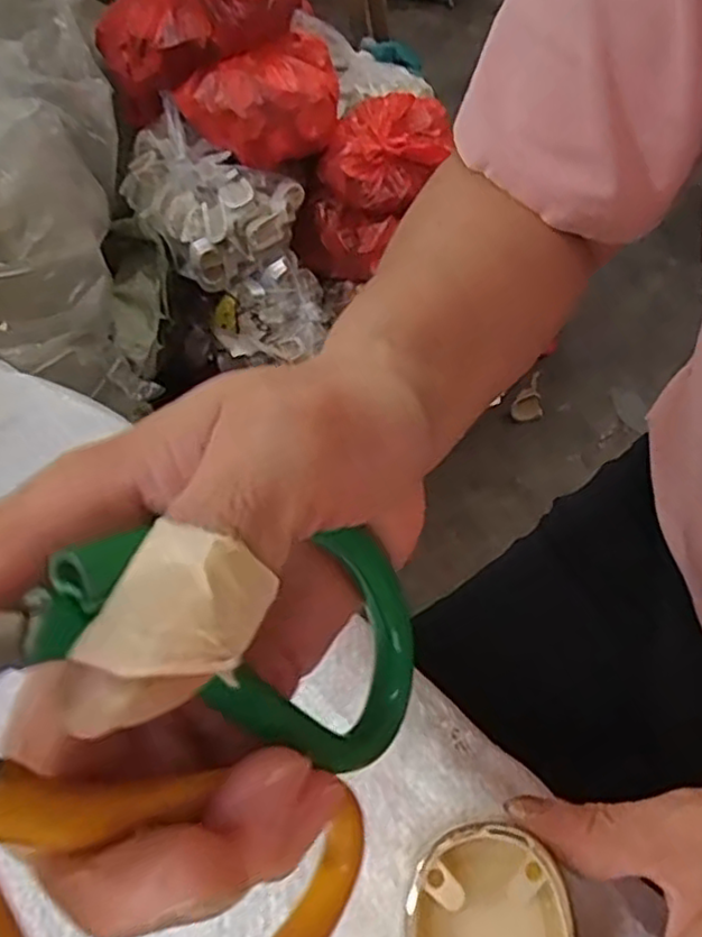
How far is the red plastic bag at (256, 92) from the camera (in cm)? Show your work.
Endpoints: (180, 113), (328, 49)
Actual size ≈ 21.8 cm
Size in pixels = √((328 − 180)² + (113 − 49)²) = 161 px
Focal length ≈ 730 px
Depth = focal length × actual size / size in pixels = 730 × 21.8 / 161 = 98.8 cm
